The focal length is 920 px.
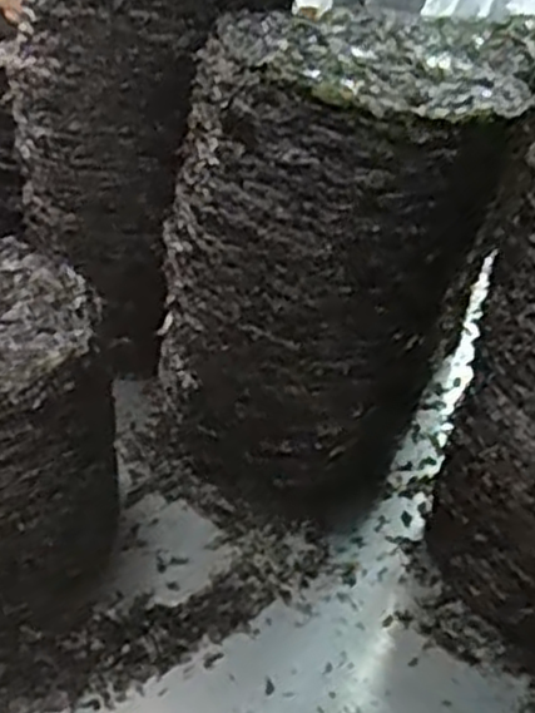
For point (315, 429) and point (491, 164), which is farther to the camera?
point (315, 429)

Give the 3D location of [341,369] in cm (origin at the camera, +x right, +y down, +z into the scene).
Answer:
(4.7, 0.8, 59.7)

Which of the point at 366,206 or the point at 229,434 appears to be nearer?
the point at 366,206

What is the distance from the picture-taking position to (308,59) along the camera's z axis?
1.826ft

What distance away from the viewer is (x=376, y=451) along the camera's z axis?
0.674 m

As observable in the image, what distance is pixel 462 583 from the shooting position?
0.606m

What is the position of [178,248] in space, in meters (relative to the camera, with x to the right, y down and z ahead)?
(-0.059, -0.071, 0.602)

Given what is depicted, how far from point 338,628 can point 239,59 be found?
0.352 meters

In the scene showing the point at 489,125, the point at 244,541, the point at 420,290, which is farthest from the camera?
the point at 244,541

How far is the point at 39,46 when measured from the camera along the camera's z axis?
2.178 feet

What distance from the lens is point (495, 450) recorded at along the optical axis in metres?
0.543

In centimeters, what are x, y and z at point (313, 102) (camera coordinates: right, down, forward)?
(2.5, -13.8, 50.0)

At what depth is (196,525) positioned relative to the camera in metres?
0.646

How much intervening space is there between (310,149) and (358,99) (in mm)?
37

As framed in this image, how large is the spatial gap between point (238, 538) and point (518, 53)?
0.418m

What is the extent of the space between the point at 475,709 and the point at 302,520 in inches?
6.80

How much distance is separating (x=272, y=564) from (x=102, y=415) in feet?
0.574

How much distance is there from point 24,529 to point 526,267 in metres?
0.306

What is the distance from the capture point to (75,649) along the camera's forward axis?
21.06 inches

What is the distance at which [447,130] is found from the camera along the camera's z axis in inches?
19.88

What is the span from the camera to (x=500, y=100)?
0.551 metres

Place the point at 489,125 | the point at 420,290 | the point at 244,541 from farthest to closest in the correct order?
the point at 244,541
the point at 420,290
the point at 489,125

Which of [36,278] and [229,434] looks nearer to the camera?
[36,278]
